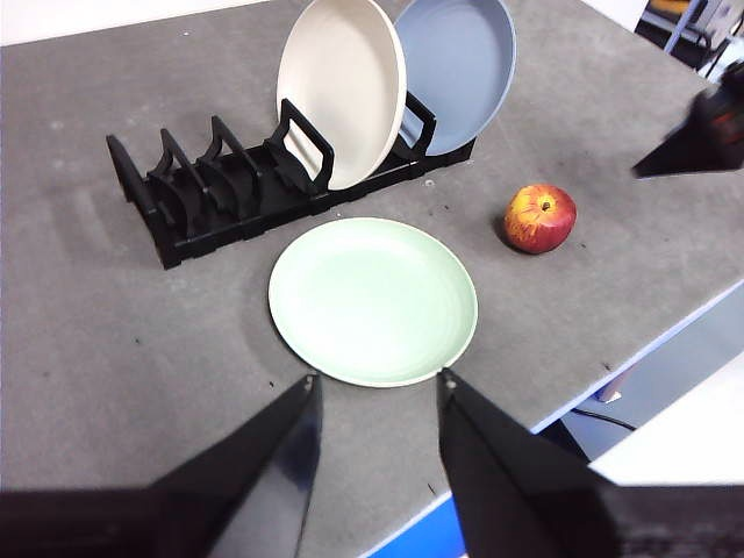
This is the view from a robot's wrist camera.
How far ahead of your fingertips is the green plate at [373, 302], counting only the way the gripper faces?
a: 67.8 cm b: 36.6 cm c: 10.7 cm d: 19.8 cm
b

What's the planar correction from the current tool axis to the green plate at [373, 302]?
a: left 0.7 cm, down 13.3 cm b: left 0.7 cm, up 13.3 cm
a

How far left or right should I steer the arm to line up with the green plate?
Left 0.7 cm.

